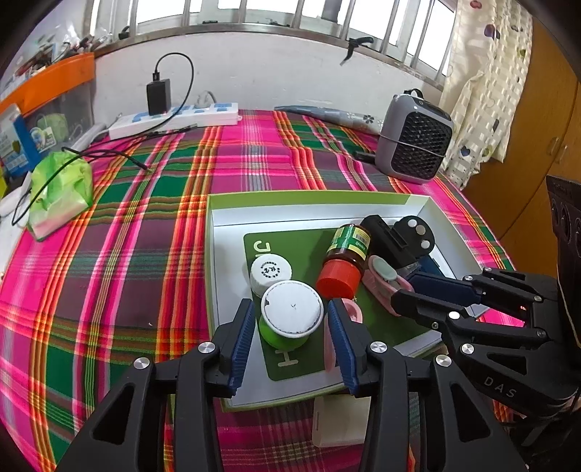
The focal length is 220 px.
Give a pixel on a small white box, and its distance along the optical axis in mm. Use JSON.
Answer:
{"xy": [341, 421], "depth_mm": 89}

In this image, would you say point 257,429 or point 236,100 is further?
point 236,100

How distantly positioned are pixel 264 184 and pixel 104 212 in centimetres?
18.3

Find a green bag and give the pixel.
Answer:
[60, 189]

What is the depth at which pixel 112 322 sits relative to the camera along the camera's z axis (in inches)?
4.57

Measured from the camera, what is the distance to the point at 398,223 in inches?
8.26

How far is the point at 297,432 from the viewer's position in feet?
0.323

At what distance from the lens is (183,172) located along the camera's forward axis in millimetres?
232

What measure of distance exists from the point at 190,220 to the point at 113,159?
212mm

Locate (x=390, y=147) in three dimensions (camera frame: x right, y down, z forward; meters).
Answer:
(0.139, -0.138, 0.265)

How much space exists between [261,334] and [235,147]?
24.5 cm

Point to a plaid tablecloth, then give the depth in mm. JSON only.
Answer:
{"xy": [145, 225], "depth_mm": 175}

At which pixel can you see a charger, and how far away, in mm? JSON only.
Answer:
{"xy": [159, 97], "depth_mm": 278}

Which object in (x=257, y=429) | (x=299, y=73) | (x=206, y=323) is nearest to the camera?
(x=257, y=429)

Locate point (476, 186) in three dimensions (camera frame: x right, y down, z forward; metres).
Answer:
(0.876, -0.287, 0.754)

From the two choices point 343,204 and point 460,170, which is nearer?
point 343,204

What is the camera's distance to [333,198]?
195mm

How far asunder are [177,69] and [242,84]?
0.585ft

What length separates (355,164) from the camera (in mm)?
302

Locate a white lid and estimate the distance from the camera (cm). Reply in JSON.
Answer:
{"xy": [292, 316], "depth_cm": 11.3}

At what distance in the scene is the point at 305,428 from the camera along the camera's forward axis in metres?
0.101

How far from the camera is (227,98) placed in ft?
1.544
